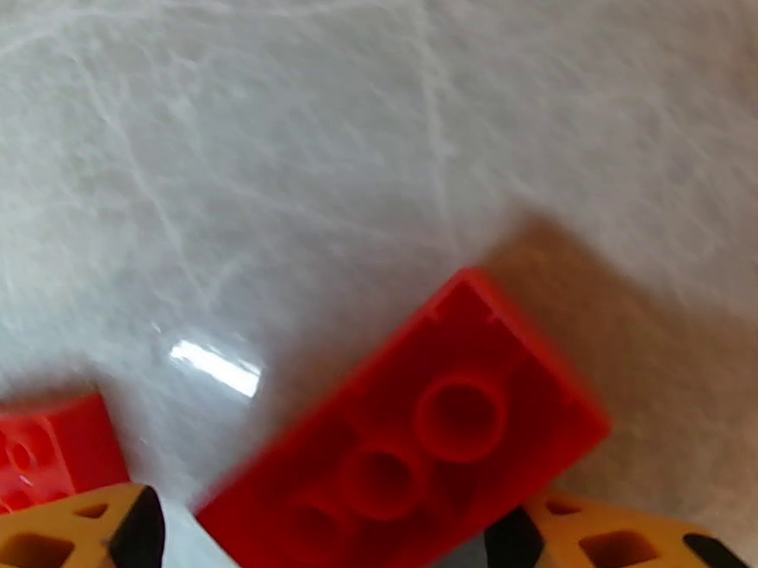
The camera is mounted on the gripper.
Which way in the image would the smaller red brick at (42, 452) need to slide to cover the tilted red brick at (408, 452), right or left?
[A] right
[B] left
[A]
Suppose the picture is mirrored left-to-right. Is the tilted red brick at (408, 452) then to the left or right of the smaller red brick at (42, 452)?
[A] right
[B] left
[B]
